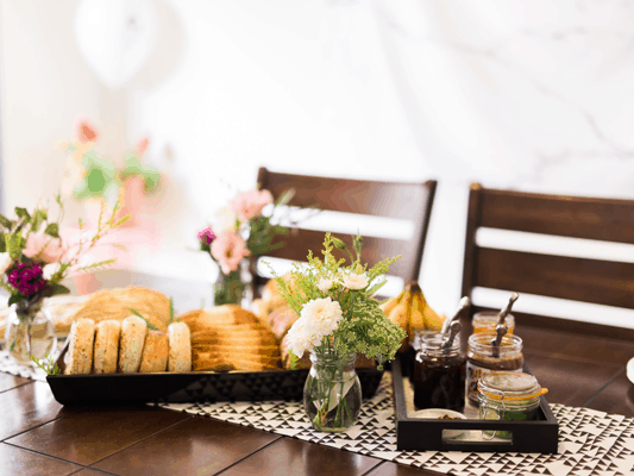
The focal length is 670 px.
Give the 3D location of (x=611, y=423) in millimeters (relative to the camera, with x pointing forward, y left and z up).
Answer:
(1016, -452, -283)

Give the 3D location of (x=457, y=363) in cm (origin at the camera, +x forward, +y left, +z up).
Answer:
(103, -22, -19)

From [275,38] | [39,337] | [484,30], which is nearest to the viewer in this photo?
[39,337]

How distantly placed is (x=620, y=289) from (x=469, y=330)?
0.41m

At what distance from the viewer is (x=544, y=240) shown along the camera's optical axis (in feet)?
8.87

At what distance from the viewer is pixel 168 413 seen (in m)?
1.04

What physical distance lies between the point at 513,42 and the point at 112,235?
2.10 m

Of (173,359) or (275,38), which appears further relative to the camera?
(275,38)

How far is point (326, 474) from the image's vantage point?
2.80ft

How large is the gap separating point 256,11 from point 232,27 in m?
0.15

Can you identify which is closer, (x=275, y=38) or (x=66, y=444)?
(x=66, y=444)

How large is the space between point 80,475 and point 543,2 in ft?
7.55

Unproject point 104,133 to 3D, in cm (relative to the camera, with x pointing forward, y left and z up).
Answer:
(364, 115, 56)

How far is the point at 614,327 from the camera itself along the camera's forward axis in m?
1.57

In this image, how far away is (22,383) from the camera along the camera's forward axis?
1150 millimetres

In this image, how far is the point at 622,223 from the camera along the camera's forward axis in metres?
1.58

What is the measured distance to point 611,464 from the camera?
895mm

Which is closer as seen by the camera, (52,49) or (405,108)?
(405,108)

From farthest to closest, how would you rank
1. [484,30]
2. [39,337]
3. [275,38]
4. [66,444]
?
1. [275,38]
2. [484,30]
3. [39,337]
4. [66,444]

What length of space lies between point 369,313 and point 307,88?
2.25 metres

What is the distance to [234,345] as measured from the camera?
113cm

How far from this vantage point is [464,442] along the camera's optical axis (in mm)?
927

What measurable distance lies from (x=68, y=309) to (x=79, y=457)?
0.57m
